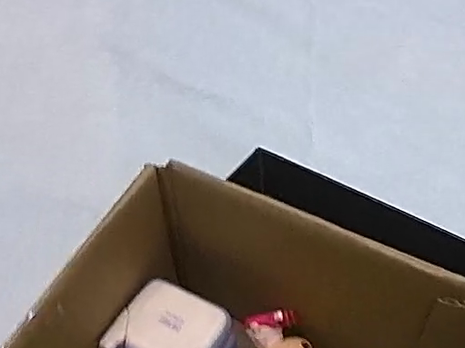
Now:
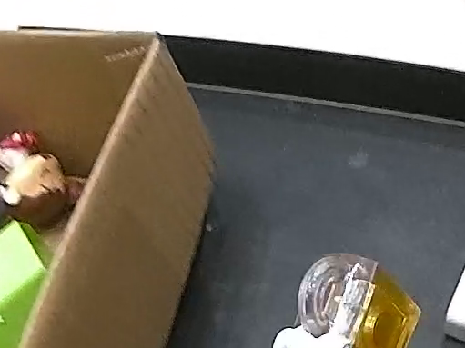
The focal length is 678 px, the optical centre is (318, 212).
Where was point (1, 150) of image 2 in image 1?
[257, 326]
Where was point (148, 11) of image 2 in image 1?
[385, 162]
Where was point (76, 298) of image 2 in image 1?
out of view
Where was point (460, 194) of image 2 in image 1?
out of view
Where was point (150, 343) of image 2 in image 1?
out of view
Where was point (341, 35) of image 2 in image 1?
out of view
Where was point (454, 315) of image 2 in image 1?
out of view
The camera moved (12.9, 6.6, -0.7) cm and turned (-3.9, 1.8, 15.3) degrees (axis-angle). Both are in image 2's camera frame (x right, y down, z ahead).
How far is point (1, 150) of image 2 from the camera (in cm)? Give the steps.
Match in image 1: (257, 326)
Lens distortion: too large to triangulate
Depth by eye ≈ 30.0 cm
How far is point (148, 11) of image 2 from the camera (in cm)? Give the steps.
Match in image 1: (385, 162)
Lens distortion: too large to triangulate
Depth by eye ≈ 42.8 cm
